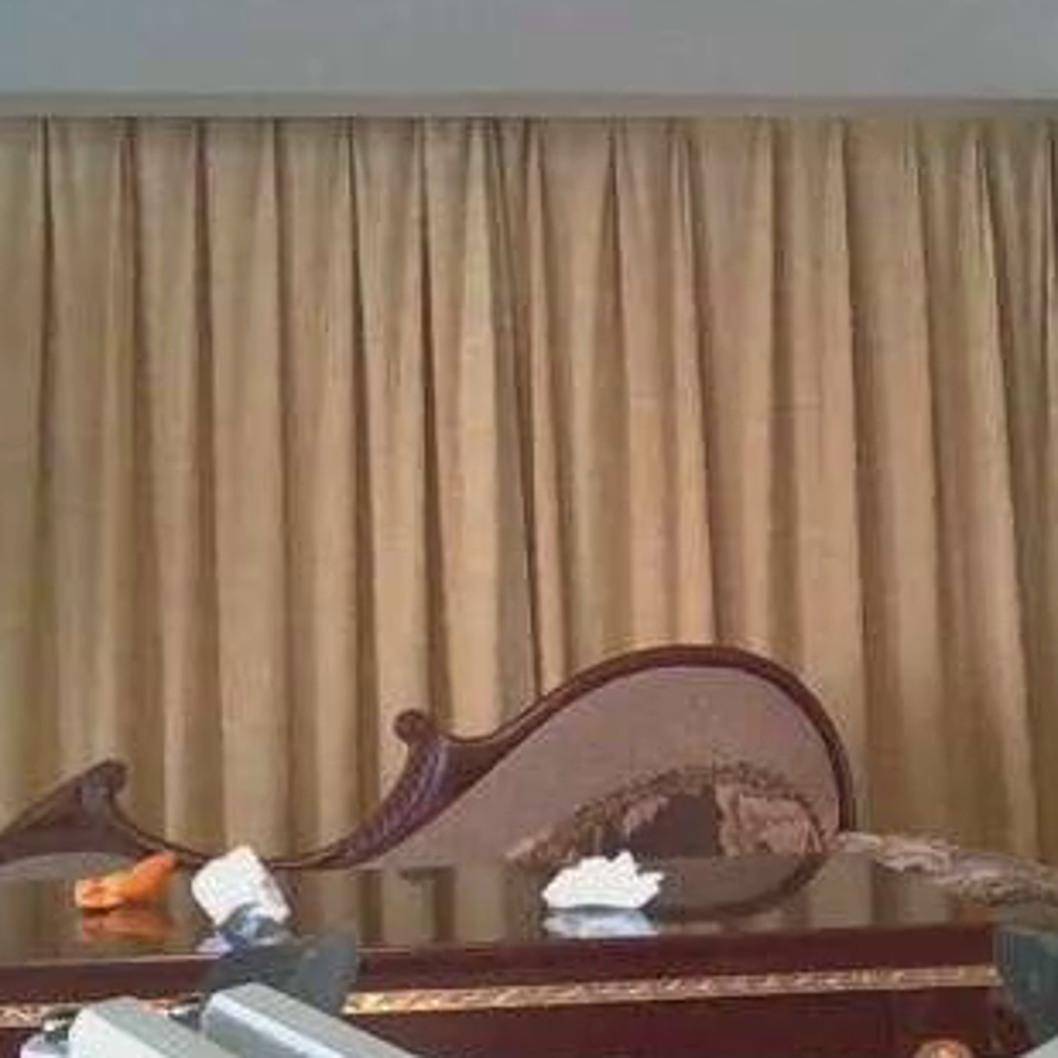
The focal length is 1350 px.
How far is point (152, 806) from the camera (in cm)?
293.7
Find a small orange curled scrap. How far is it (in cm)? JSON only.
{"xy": [131, 888], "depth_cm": 109.9}
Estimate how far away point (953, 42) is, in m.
2.679
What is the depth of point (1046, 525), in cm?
318.8
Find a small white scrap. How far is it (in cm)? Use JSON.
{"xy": [604, 881], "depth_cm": 97.9}
